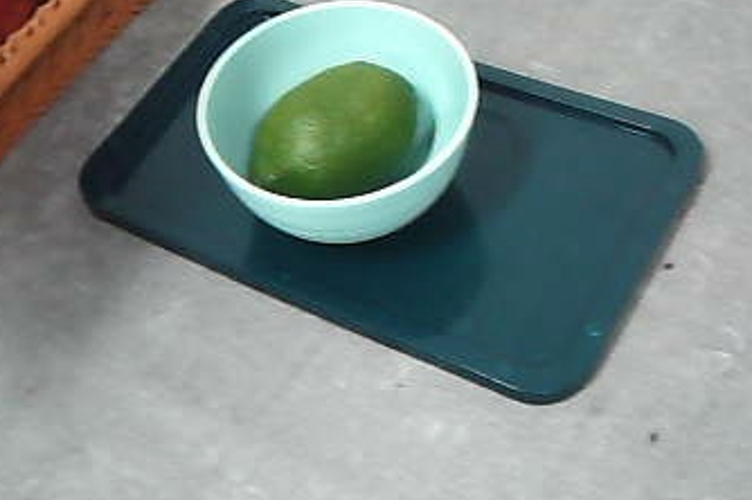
Input: Can the hand, opened 8.3 centimetres, get around the pale teal bowl? Yes or no?
Output: no
Input: Tell me the distance from the camera to the pale teal bowl. Give it in centimetres. A rough figure will do. Spell it out.
Output: forty-six centimetres
